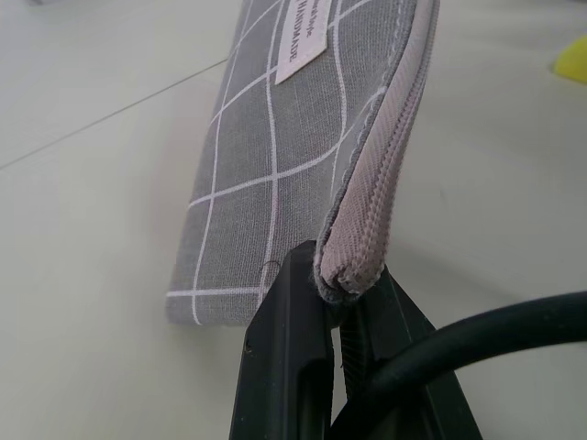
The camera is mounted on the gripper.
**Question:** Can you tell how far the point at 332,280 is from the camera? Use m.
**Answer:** 0.064 m

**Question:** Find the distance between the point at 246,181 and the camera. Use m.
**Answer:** 0.140 m

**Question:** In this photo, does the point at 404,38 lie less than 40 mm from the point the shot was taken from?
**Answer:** no

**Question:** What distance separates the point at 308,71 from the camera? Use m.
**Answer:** 0.128 m

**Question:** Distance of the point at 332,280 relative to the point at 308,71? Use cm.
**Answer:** 9.0 cm

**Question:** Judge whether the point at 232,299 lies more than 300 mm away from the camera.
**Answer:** no

